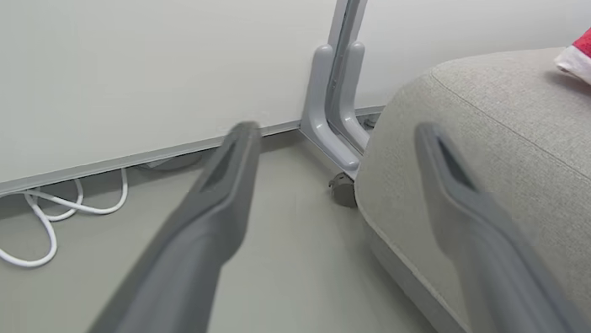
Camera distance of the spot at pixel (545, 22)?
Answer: 104.4 centimetres
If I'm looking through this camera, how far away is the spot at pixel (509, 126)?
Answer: 39.9 centimetres
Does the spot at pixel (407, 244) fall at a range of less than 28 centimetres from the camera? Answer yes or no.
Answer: no
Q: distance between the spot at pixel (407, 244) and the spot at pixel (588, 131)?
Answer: 24.6 centimetres
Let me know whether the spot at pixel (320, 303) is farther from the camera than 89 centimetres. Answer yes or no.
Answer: no
